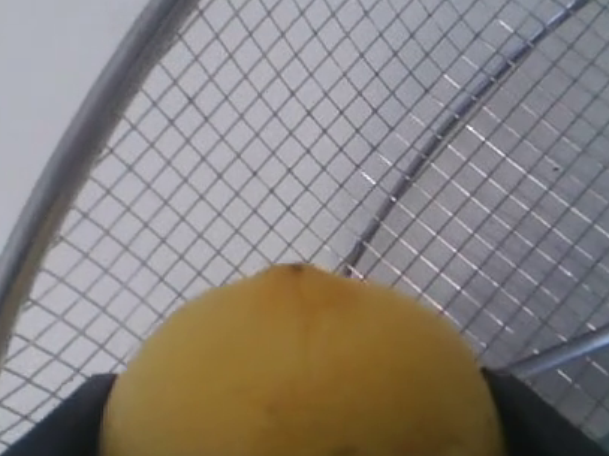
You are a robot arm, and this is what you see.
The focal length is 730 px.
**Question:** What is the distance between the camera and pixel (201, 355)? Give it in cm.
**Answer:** 9.2 cm

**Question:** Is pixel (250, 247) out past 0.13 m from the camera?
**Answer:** yep

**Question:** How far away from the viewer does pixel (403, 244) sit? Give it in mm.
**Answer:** 182 mm

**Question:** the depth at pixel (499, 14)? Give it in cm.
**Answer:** 18.7 cm

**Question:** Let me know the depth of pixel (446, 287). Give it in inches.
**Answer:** 7.0 in

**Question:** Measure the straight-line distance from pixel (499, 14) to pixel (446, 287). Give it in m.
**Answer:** 0.070 m

